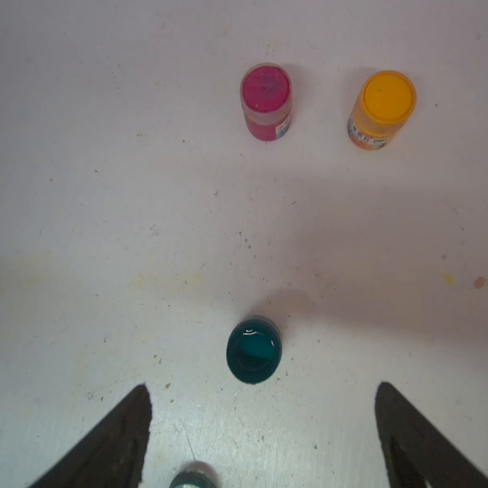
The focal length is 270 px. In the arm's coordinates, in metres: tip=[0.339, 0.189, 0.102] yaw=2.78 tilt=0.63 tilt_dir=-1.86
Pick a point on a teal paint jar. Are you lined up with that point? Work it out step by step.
Teal paint jar: pixel (254, 355)
Spot straight below the gripper: (273, 359)
Error right in the image ~ -0.010 m
Error up in the image ~ 0.001 m
Image right, in the arm's axes = (cos(yaw), sin(yaw)) = (cos(2.78), sin(2.78)) = (-0.935, 0.354)
Image up, in the arm's axes = (-sin(yaw), cos(yaw)) = (-0.354, -0.935)
Move = error right * image right + error up * image up = -0.010 * (-0.935, 0.354) + 0.001 * (-0.354, -0.935) = (0.009, -0.004) m
Goal = tip + move = (0.339, 0.189) + (0.009, -0.004) = (0.348, 0.185) m
Distance to move = sqrt(0.009**2 + (-0.004)**2) = 0.010 m
Lined up (within 0.02 m)? 0.010 < 0.02, so yes
